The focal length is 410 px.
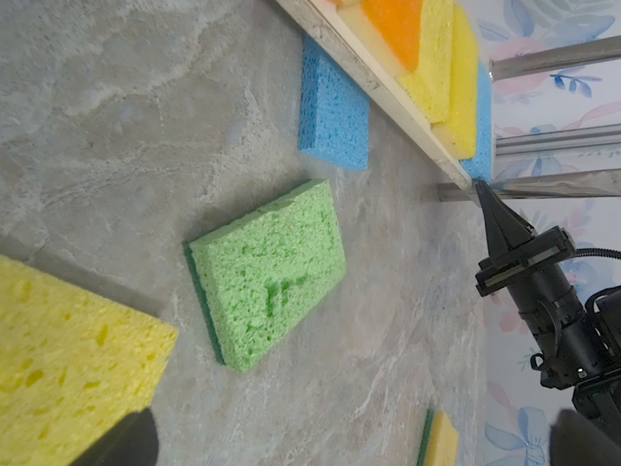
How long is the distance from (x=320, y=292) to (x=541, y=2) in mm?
559

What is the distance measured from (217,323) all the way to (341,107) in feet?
0.572

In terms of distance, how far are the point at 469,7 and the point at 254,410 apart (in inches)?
23.84

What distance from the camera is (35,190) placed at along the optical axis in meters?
0.170

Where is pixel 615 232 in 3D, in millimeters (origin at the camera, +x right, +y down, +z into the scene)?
(591, 0, 741)

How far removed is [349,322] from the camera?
0.354 meters

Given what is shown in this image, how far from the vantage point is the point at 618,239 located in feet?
2.408

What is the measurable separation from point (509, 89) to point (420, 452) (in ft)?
2.023

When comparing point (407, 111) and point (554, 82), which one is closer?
point (407, 111)

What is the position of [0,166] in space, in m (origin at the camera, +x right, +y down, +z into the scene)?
(-0.112, -0.024, 0.161)

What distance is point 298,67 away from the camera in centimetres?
29.5

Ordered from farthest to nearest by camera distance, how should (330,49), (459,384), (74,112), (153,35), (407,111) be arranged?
(459,384)
(407,111)
(330,49)
(153,35)
(74,112)

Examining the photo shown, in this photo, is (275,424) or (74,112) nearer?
(74,112)

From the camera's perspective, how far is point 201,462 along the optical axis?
0.235 m

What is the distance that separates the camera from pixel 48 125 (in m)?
0.172

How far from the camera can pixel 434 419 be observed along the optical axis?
487 millimetres

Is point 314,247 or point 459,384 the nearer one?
point 314,247

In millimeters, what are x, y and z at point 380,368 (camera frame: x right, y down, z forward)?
(69, 120, 401)

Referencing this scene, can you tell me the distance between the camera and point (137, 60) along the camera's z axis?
200 mm

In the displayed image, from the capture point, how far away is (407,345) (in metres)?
0.451

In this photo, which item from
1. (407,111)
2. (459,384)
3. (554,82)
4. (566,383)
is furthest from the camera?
(554,82)

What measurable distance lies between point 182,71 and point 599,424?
426 millimetres

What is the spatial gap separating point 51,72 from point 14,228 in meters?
0.059
